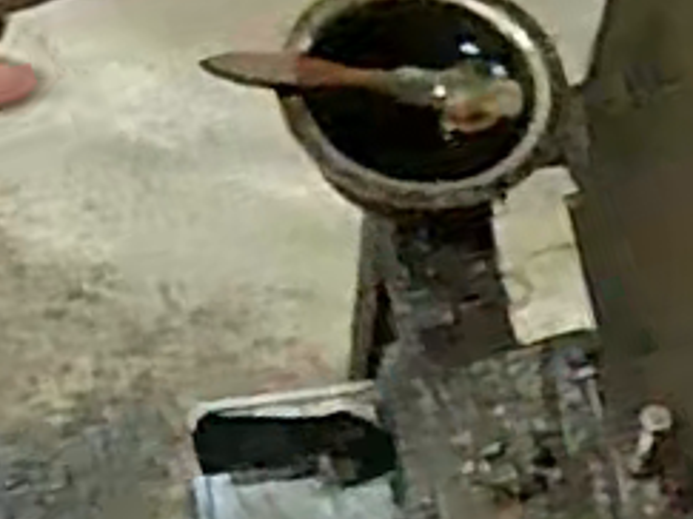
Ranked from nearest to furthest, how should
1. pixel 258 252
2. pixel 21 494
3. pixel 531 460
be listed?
pixel 531 460 → pixel 21 494 → pixel 258 252

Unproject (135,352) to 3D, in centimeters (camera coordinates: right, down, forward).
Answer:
(-20.7, 9.1, 157.6)

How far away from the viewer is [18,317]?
158.8 cm

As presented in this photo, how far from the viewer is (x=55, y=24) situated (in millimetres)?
1750

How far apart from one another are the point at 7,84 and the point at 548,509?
298 mm

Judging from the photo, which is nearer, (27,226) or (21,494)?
(21,494)

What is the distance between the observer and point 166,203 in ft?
5.529

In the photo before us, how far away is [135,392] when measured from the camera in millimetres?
1550

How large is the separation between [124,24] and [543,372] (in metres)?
1.111

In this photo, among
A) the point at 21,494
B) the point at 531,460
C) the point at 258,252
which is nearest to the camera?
the point at 531,460

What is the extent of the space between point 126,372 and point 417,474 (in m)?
0.863

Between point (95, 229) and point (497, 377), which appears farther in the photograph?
point (95, 229)

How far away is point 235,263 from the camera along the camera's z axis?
163.1cm

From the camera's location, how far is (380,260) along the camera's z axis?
81.7cm

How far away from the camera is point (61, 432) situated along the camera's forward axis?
1515mm

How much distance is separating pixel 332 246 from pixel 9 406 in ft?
1.181

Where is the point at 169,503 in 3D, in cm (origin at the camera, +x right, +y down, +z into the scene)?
(-16.2, 22.4, 146.6)

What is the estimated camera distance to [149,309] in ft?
5.267

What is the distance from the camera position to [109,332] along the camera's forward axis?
1589mm

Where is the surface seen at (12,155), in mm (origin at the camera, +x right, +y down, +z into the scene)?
(-353, -110, 1709)

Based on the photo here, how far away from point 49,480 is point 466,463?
0.832m

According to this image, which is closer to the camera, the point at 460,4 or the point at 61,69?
the point at 460,4

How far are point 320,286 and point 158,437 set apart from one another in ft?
0.747
